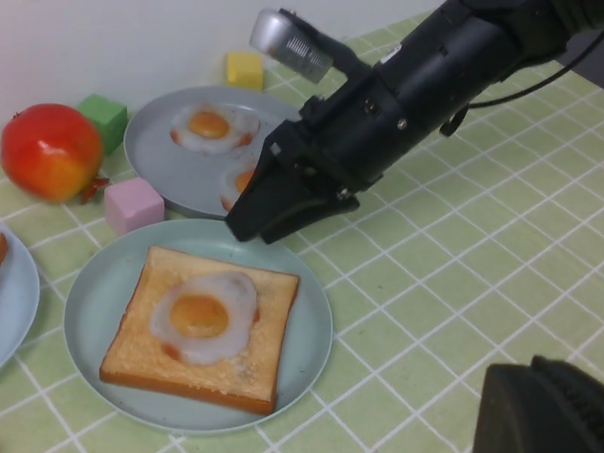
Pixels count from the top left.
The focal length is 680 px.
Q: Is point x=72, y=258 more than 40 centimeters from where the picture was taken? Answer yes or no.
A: yes
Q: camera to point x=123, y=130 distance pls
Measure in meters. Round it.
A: approximately 0.61 meters
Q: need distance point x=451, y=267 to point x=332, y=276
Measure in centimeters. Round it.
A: approximately 10 centimeters
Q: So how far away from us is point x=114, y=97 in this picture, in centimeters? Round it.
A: approximately 63 centimeters
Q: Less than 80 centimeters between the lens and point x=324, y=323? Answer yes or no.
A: yes
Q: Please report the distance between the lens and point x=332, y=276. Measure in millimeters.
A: approximately 547 millimeters
